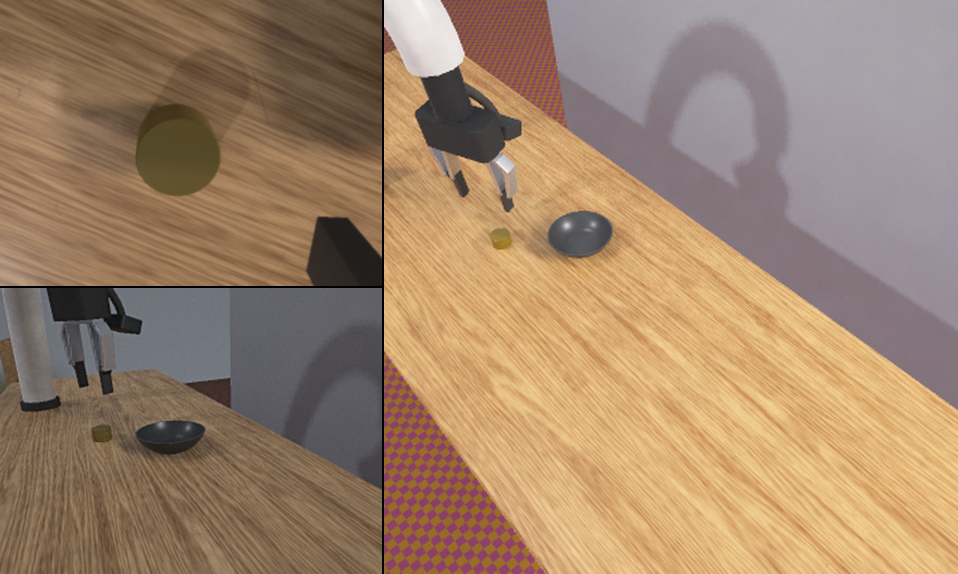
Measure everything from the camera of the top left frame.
point-to-point distance the cylinder at x=177, y=151–the spot at x=5, y=224: 0.093m
viewer distance to the cylinder at x=177, y=151: 0.162m
3D dist the spot at x=190, y=210 to the spot at x=29, y=149: 0.077m
the spot at x=369, y=182 or the spot at x=161, y=184 in front: The spot at x=161, y=184
the spot at x=353, y=212 depth: 0.201m
